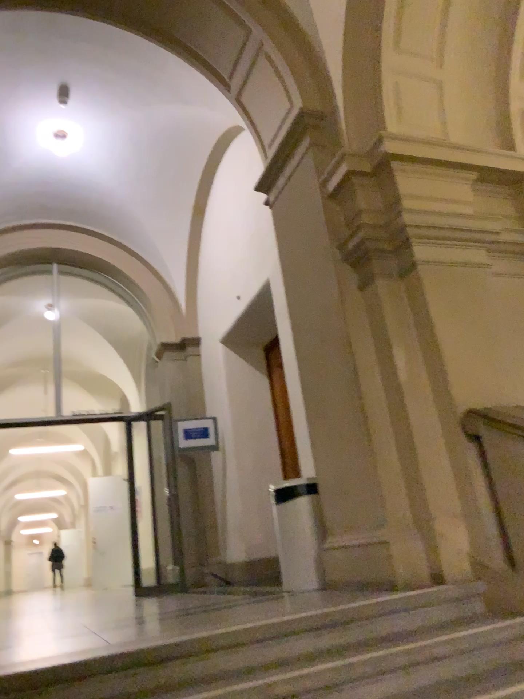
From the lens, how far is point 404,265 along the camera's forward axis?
347cm

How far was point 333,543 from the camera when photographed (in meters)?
3.60

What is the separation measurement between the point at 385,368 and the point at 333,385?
15.5 inches

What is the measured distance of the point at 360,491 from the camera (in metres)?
3.36

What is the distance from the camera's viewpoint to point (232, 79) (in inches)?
183

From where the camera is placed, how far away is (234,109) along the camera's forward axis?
477 centimetres

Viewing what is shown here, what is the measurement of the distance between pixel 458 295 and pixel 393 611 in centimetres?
178

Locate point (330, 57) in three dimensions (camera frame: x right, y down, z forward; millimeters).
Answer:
(473, -1937, 3955)

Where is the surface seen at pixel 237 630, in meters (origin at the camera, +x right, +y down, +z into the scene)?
(-0.10, 1.19, 2.40)

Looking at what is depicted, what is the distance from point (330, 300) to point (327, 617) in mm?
1875

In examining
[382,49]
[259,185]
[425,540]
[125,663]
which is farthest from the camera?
[259,185]

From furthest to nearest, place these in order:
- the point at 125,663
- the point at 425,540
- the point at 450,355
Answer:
the point at 450,355 > the point at 425,540 > the point at 125,663

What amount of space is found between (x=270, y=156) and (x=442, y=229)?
1.58 meters

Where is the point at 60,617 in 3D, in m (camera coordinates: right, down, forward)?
(-1.03, 1.41, 2.97)

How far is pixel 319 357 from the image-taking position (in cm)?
382

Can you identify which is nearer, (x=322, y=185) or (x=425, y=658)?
(x=425, y=658)

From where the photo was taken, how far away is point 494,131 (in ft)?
13.9

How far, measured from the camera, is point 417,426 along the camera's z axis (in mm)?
3207

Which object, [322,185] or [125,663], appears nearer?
[125,663]

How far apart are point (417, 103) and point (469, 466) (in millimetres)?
2407

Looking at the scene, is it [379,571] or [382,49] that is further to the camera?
[382,49]

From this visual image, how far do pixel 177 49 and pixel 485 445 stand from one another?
3.97 m

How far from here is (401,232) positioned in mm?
3477
